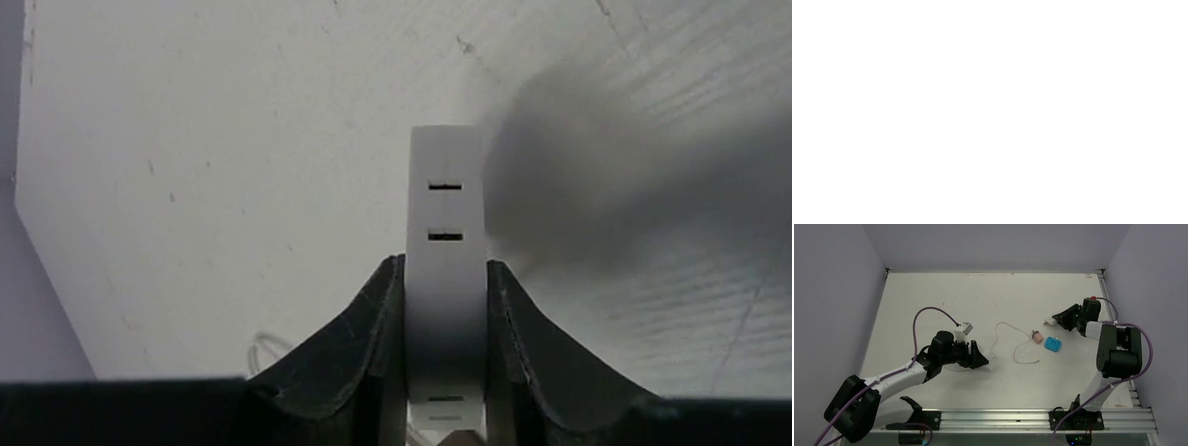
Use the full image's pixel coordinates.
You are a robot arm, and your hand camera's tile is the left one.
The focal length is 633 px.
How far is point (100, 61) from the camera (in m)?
0.387
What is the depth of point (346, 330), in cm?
9.7
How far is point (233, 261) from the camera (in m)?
0.339
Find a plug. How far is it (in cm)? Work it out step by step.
Location: (444, 207)
Endpoints: (405, 280), (486, 280)
Size in pixels = 486 - 405 = 81 px
Actual size ≈ 1.6 cm
Distance from the camera = focal length · actual size / size in pixels = 633 · 1.6 / 81 = 12.5 cm
